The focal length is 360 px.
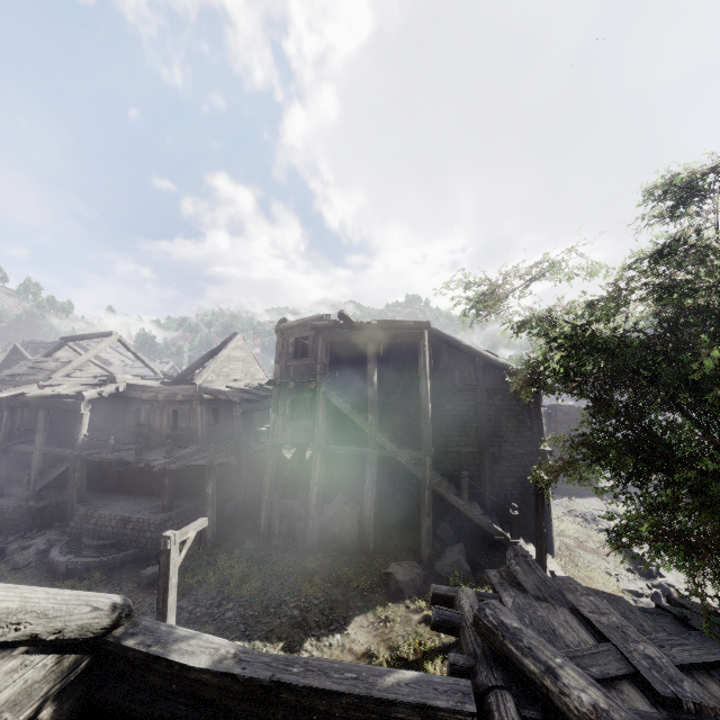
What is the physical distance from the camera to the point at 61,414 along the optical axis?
20016mm

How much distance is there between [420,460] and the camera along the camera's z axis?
1520cm

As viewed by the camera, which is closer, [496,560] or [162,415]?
[496,560]

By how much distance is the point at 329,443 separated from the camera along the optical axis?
16531mm

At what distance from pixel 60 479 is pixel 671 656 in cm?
2396

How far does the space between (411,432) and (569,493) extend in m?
15.0

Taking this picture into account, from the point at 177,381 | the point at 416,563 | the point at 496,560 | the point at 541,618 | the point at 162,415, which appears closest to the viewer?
the point at 541,618

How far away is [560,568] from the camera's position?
14.9m

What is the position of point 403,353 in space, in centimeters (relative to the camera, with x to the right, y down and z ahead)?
(214, -31, 1783)

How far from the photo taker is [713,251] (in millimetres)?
6910

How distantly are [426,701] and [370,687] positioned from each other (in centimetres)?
55

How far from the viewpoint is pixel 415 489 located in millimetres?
16969

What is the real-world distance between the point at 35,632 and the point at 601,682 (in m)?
5.49

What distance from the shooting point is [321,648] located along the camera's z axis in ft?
35.0

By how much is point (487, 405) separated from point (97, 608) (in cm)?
1574

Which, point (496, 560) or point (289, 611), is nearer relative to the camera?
point (289, 611)

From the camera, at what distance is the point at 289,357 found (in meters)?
16.7

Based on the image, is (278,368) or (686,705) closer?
(686,705)

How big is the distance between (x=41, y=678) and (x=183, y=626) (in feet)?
33.3

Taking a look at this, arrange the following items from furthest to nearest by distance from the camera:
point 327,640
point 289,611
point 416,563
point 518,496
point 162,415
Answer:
point 162,415
point 518,496
point 416,563
point 289,611
point 327,640

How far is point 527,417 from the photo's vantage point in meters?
16.5

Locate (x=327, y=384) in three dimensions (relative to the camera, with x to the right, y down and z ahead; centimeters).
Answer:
(-145, 109, 1628)

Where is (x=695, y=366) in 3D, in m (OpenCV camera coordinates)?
(5.34, 0.10, 5.72)
